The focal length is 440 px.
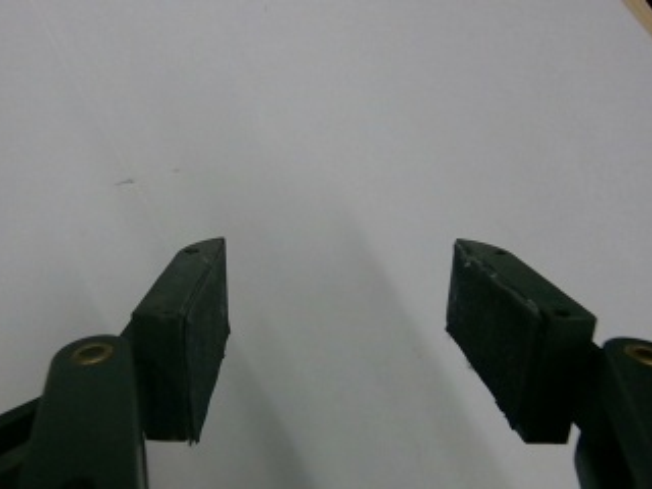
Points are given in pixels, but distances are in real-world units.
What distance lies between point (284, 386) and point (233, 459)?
2.9 centimetres

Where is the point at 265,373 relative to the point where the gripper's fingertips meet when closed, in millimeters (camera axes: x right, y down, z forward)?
(-24, 39, 42)

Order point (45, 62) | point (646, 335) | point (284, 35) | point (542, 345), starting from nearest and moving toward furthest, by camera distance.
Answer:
point (542, 345), point (45, 62), point (284, 35), point (646, 335)

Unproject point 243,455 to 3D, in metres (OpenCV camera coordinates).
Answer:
(-0.027, 0.069, 0.143)

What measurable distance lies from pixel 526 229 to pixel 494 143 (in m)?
0.048

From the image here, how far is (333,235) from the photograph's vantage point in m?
0.183

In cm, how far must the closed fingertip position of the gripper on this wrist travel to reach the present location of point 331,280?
6.4

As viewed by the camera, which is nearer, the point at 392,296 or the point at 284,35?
the point at 392,296

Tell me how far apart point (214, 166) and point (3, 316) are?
0.088 meters

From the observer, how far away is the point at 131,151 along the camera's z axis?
0.532 feet

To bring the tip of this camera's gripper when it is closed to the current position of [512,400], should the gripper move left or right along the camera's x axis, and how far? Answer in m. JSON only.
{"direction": "right", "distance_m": 0.030}

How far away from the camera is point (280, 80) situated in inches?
7.83

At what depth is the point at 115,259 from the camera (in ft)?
0.485

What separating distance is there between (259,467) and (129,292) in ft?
0.238

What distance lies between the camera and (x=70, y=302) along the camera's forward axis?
138 millimetres

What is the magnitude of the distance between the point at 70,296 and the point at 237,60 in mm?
121

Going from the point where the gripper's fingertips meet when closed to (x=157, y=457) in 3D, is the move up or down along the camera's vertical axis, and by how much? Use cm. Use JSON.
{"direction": "down", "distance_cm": 5.9}

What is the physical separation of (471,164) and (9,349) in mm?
208

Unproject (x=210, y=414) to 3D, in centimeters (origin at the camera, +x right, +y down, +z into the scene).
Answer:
(-3.8, 5.6, 14.3)

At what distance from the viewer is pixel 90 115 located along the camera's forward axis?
161 mm

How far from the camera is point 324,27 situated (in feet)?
0.723

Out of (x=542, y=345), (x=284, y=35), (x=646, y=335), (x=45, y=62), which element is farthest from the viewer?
(x=646, y=335)

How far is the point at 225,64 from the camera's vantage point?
0.191 m

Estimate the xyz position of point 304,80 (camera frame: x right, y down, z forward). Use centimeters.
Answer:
(-1.0, -7.6, 20.4)

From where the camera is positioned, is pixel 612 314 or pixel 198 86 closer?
pixel 198 86

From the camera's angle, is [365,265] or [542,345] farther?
[365,265]

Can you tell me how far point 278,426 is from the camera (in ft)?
0.493
